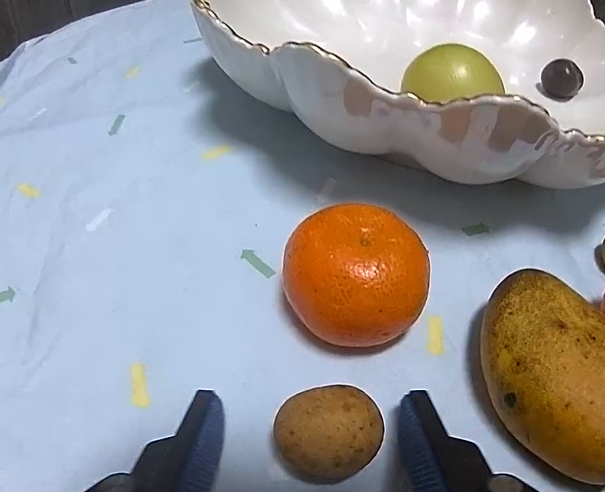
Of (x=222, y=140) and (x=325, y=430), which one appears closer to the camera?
(x=325, y=430)

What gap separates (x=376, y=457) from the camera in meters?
0.12

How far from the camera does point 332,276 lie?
4.80 inches

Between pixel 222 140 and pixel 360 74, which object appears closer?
pixel 360 74

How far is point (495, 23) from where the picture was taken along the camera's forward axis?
293 millimetres

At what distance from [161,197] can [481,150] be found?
0.12 m

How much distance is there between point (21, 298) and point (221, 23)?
12.6cm

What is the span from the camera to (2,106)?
232mm

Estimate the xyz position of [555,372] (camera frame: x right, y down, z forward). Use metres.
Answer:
(0.067, 0.032, 0.102)

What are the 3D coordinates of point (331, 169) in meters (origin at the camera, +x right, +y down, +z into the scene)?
(0.013, -0.034, 0.197)

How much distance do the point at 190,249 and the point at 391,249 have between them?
0.08 m

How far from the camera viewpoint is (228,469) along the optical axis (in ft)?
0.36

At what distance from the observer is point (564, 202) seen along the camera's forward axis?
19.1 centimetres

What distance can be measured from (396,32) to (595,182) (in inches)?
7.84

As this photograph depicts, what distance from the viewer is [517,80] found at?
0.26 m

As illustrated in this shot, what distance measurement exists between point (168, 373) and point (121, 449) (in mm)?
28

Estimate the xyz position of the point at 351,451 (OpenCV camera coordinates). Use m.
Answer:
(0.012, 0.049, 0.099)

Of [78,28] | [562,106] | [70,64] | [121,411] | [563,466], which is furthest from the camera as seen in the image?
[78,28]

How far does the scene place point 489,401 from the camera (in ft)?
0.41

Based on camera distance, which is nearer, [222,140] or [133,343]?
[133,343]

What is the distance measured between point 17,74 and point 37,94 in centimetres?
5.4

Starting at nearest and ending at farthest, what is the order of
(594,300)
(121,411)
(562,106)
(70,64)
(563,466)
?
(563,466), (121,411), (594,300), (562,106), (70,64)

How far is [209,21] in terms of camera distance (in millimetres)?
154
